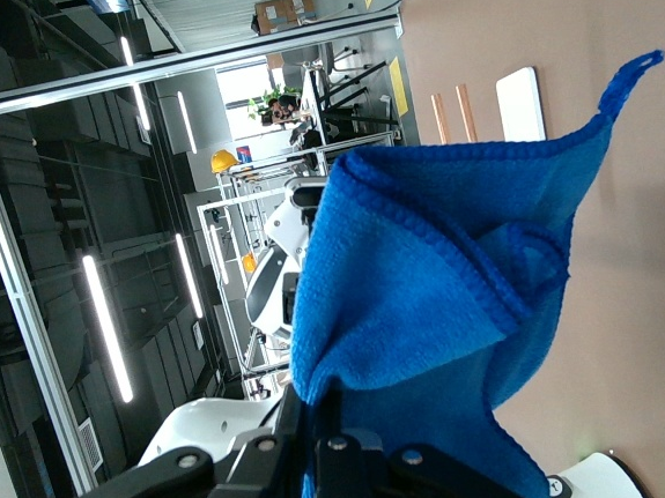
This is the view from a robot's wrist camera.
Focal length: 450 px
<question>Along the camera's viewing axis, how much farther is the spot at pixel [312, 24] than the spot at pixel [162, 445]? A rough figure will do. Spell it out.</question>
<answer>seven hundred seventy millimetres</answer>
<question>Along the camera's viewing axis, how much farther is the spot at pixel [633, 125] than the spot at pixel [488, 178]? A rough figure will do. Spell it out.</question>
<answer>three hundred seventy-three millimetres</answer>
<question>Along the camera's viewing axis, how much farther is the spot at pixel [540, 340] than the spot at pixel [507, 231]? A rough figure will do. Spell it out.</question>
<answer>twenty-five millimetres</answer>
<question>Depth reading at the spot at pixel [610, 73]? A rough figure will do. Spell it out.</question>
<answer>five hundred nineteen millimetres</answer>
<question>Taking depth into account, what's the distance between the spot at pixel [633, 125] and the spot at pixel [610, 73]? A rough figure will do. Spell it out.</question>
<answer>seventy-one millimetres</answer>
